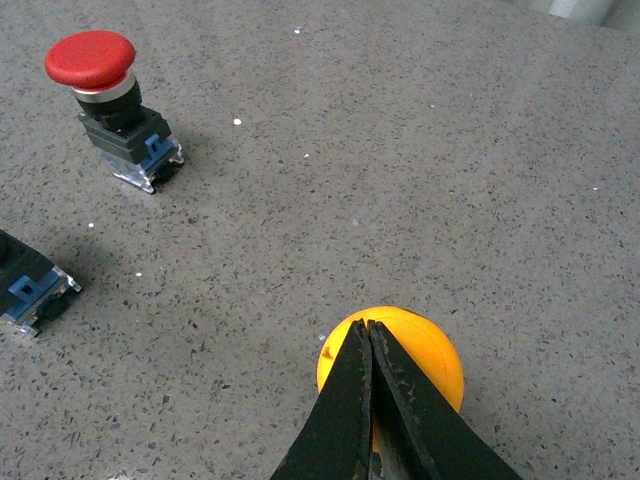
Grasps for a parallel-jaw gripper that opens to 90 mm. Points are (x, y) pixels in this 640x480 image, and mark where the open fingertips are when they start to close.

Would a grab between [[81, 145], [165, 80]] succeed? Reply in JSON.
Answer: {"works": true}

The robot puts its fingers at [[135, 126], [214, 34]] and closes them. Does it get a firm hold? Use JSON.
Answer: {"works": false, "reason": "finger_hits_object"}

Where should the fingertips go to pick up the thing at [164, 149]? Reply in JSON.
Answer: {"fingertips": [[44, 98], [188, 116]]}

